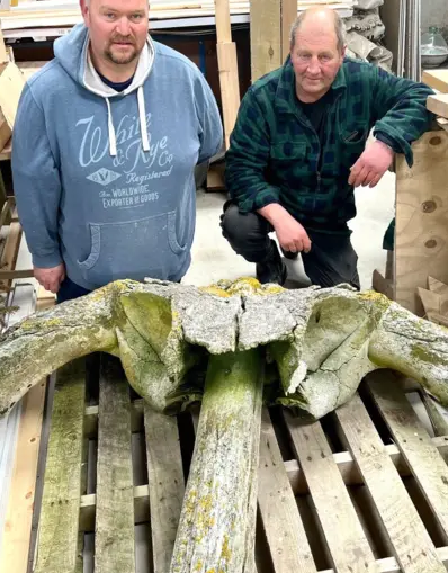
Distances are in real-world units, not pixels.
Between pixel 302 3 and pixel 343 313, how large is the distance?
3662mm

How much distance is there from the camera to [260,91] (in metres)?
2.84

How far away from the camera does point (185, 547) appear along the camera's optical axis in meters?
1.53

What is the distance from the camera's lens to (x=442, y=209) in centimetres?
281

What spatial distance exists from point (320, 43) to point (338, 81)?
0.74 ft

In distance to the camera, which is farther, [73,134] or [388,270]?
[388,270]

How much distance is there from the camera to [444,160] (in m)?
2.70

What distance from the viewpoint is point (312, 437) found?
2202 mm

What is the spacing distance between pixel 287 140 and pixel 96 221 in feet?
3.43

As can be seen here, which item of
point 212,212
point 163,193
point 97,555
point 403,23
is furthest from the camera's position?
point 403,23

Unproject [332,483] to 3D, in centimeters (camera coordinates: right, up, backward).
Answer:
(37, -68, -201)

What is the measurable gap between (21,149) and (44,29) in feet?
9.12

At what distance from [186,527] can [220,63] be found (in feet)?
12.1

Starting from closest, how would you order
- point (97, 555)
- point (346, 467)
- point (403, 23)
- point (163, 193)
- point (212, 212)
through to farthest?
point (97, 555) → point (346, 467) → point (163, 193) → point (212, 212) → point (403, 23)

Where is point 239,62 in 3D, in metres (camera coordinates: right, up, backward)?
(0.13, 1.87, -4.91)

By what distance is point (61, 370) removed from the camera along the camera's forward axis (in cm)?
254

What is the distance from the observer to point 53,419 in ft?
7.48

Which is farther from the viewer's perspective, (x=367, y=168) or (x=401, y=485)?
(x=367, y=168)

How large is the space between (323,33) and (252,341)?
1.48m

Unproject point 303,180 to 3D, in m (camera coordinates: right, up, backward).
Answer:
(0.40, 0.54, -2.98)

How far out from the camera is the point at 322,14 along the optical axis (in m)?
2.56

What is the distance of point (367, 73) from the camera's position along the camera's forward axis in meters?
2.79

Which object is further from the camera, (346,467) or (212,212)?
(212,212)
